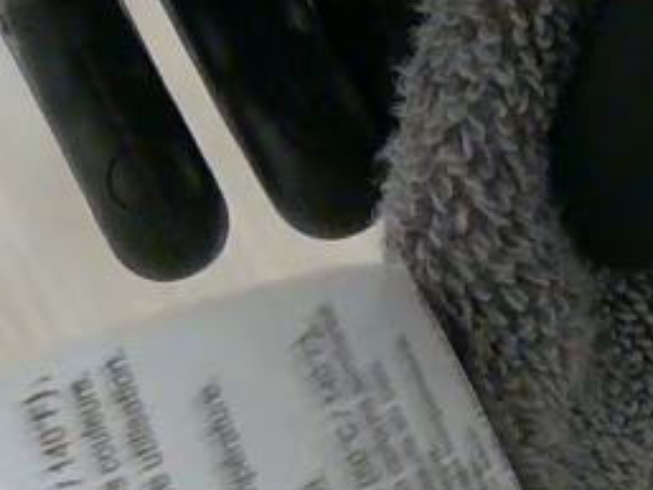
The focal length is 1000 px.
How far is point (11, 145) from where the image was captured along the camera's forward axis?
1.870ft

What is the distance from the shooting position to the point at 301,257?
0.586 m

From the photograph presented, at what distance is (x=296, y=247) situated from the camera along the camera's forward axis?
58.5cm

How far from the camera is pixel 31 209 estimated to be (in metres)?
0.574

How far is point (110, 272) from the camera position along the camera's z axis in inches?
22.85
